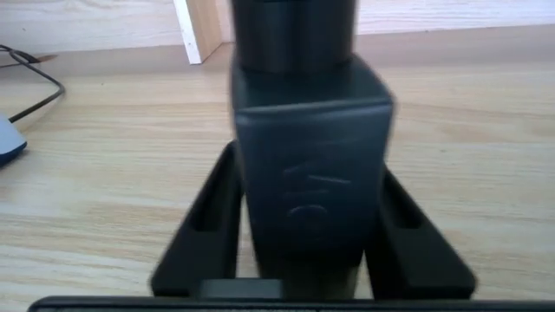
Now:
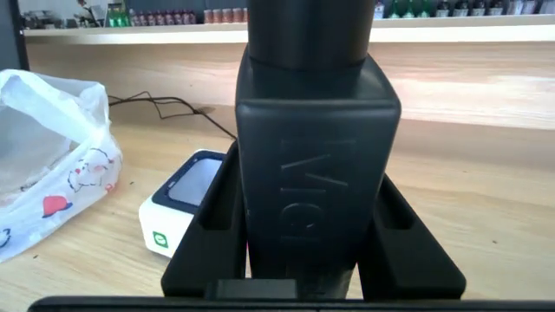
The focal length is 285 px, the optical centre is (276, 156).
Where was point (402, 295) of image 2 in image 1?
on the gripper
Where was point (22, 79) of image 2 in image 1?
out of view
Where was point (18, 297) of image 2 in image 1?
out of view
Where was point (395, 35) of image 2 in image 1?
out of view
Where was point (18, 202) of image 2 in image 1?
out of view
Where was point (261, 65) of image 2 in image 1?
on the gripper
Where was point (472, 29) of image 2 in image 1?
out of view
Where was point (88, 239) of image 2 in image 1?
out of view
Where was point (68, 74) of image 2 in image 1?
out of view
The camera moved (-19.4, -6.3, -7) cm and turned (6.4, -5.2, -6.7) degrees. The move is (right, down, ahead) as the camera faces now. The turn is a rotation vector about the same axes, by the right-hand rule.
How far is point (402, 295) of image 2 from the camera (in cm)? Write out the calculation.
Match in image 1: it moves with the camera, so can't triangulate
Estimated depth: about 6.3 cm
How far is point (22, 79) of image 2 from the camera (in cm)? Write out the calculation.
Match in image 1: out of view, so can't triangulate
Estimated depth: about 40.5 cm
